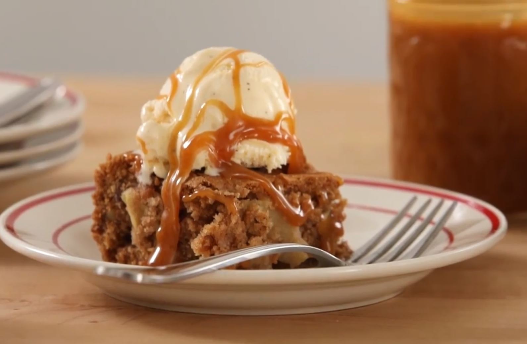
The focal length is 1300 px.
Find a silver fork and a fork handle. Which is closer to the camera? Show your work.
Silver fork: at (324, 259), depth ~ 47.7 cm
Fork handle: at (216, 262), depth ~ 42.9 cm
Comparison: 42.9 < 47.7
Answer: fork handle
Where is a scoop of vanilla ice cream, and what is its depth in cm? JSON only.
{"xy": [219, 88], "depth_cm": 49.2}
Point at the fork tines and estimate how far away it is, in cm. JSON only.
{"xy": [404, 235], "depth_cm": 52.3}
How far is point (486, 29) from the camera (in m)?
0.565
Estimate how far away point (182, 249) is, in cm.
48.4
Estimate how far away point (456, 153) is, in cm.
58.9
